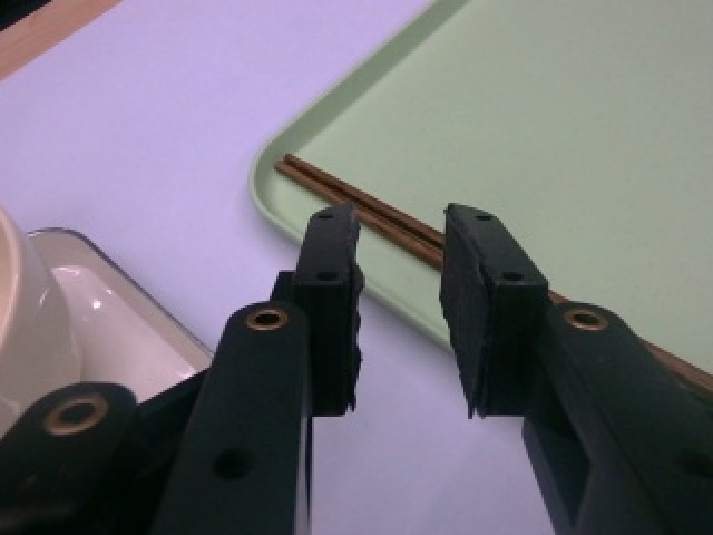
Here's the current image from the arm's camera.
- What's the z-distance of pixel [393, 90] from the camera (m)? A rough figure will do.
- Close to 0.25 m.
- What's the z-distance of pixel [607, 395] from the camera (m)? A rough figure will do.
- Close to 0.06 m.
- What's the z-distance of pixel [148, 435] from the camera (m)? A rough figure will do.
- Close to 0.06 m.
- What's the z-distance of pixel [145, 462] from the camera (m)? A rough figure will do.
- Close to 0.06 m.
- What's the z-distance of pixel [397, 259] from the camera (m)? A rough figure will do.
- Close to 0.20 m.
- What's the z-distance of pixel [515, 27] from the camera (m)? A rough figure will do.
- Close to 0.27 m.
